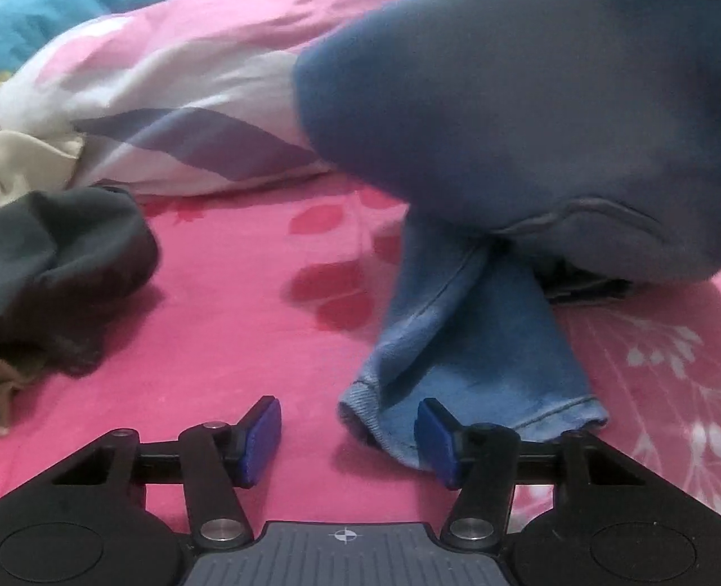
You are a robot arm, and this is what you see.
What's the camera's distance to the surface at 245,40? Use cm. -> 28.1
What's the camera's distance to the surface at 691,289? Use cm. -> 23.5
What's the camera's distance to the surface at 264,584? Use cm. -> 4.9
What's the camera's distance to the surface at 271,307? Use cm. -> 23.3
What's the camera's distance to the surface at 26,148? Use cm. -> 31.4
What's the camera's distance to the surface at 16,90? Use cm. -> 31.3
